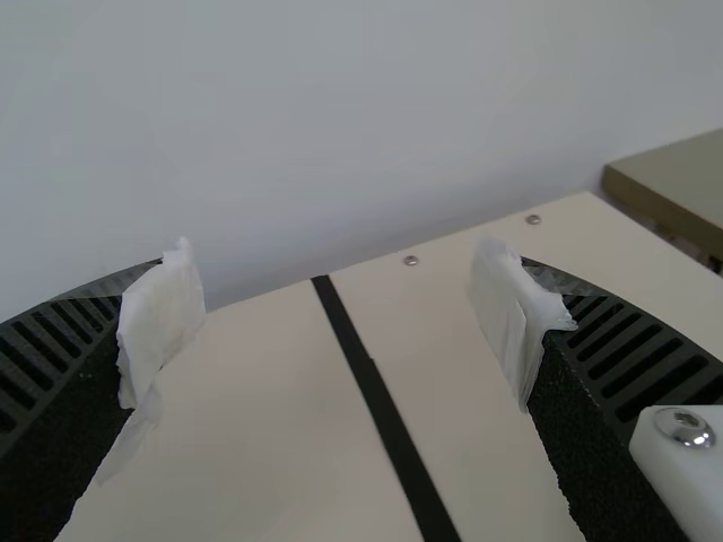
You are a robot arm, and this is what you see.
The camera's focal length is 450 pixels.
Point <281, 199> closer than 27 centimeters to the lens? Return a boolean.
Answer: False
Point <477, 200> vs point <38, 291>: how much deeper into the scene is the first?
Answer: 11.2 centimeters.
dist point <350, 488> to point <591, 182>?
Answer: 46.7 centimeters.
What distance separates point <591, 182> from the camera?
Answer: 54.5 centimeters.
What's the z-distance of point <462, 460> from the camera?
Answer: 27.8 centimeters.
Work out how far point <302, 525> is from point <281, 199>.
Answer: 27.1 centimeters.
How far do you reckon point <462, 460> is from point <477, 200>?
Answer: 30.3 centimeters.
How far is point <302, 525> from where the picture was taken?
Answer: 25.9 centimeters.
